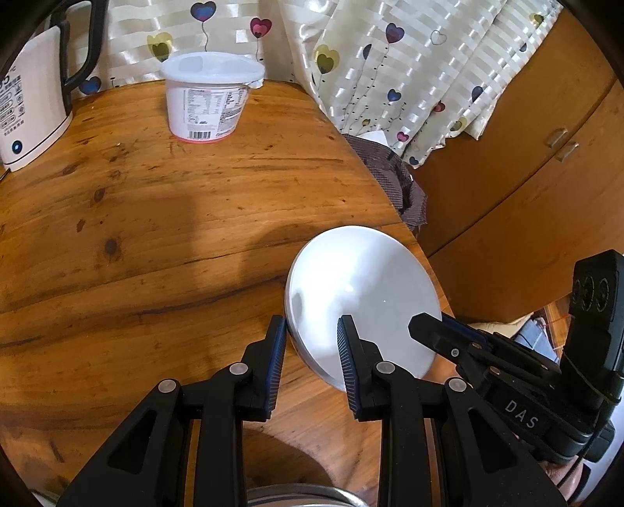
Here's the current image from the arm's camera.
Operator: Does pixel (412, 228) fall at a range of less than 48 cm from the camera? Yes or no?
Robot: no
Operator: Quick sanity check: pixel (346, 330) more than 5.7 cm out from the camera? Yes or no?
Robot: yes
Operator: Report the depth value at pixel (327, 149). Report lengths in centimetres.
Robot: 31.1 cm
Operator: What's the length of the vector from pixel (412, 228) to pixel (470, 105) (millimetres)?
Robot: 463 mm
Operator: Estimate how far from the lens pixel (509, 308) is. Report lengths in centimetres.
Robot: 65.1 cm
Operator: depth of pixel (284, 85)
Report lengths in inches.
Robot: 15.2 in
